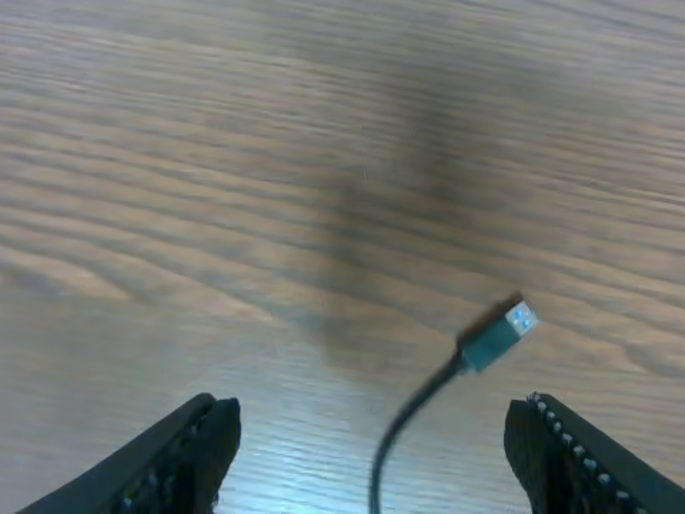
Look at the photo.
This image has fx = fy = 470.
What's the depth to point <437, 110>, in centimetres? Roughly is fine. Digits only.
24

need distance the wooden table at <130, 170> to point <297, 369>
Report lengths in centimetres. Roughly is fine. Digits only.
13

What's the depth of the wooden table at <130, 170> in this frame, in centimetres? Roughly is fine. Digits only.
24

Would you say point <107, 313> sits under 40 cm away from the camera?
Yes

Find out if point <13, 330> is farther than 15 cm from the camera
Yes

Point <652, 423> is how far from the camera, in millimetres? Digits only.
207

